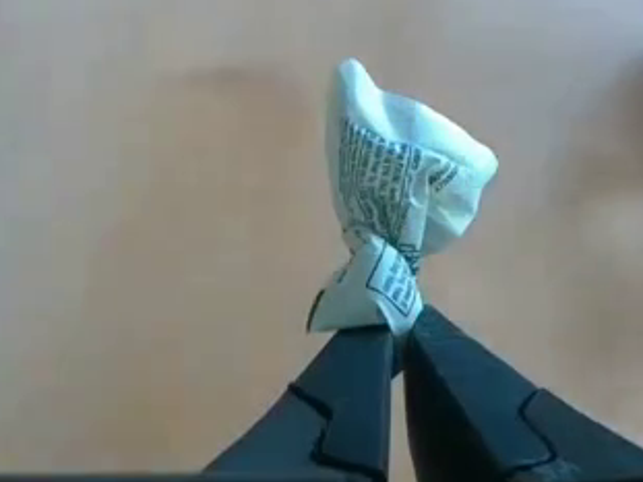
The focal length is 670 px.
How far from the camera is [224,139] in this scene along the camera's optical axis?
168 mm

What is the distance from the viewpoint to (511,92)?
20.6 cm

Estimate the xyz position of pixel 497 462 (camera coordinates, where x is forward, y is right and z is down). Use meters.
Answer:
(0.065, 0.017, 0.021)

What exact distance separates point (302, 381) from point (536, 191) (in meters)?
0.142

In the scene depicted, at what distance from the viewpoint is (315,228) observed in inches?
6.71

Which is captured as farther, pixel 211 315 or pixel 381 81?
pixel 381 81

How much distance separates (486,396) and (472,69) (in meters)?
0.148

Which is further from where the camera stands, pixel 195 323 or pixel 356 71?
pixel 195 323

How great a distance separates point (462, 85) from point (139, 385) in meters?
0.124

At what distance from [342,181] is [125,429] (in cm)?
7.5

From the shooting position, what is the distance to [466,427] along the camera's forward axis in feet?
0.242

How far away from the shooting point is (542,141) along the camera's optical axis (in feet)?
0.675

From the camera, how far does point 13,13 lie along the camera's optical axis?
15.7 centimetres

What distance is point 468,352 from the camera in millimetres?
87

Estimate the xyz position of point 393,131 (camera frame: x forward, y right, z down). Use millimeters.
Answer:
(104, 11, -17)

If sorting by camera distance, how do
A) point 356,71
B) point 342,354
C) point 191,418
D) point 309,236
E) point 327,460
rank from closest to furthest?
1. point 327,460
2. point 342,354
3. point 356,71
4. point 191,418
5. point 309,236

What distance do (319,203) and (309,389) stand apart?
101mm

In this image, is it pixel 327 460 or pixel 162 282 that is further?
pixel 162 282

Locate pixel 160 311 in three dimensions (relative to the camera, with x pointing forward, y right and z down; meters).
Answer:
(0.152, -0.036, 0.016)

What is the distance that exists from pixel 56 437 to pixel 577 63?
0.189 metres

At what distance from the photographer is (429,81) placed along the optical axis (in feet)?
0.642

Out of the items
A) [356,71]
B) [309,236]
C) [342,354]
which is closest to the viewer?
[342,354]

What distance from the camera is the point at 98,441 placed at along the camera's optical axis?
0.141 m
